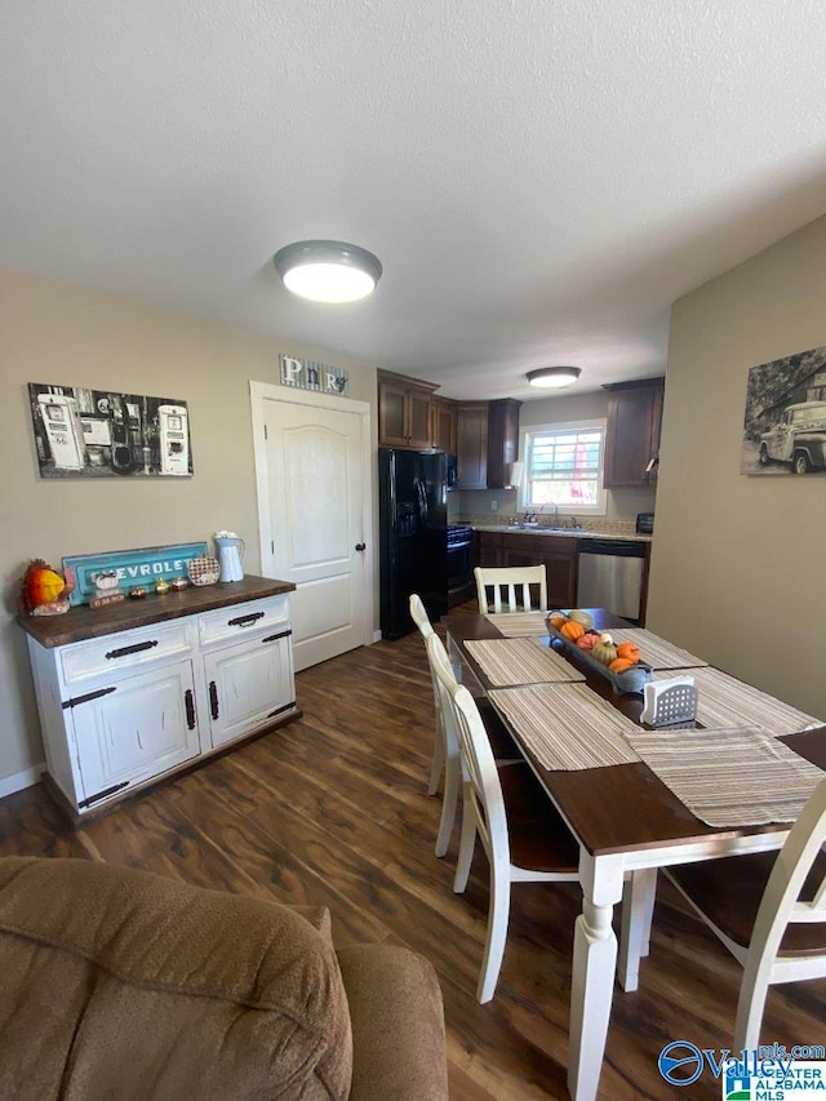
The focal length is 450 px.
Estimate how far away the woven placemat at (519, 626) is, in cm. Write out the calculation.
Edge pixels: (483, 617), (547, 617)
Physical size ≈ 30.2 cm
Size in pixels = 547 − 483 = 64 px
Distance = focal length × physical size / size in pixels = 450 × 30.2 / 64 = 212.3 cm
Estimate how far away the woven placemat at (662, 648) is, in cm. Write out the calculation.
Edge pixels: (603, 629), (708, 664)
Physical size ≈ 44.4 cm
Size in pixels = √((708 − 603)² + (664 − 629)²) = 111 px
Distance = focal length × physical size / size in pixels = 450 × 44.4 / 111 = 180.0 cm
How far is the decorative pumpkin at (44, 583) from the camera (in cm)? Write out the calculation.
Edge pixels: (41, 560), (41, 614)
Physical size ≈ 24.2 cm
Size in pixels = 614 − 560 = 54 px
Distance = focal length × physical size / size in pixels = 450 × 24.2 / 54 = 201.7 cm
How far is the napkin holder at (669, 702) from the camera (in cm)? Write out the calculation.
Edge pixels: (642, 702), (698, 702)
Physical size ≈ 15.7 cm
Size in pixels = 698 − 642 = 56 px
Distance = focal length × physical size / size in pixels = 450 × 15.7 / 56 = 126.2 cm
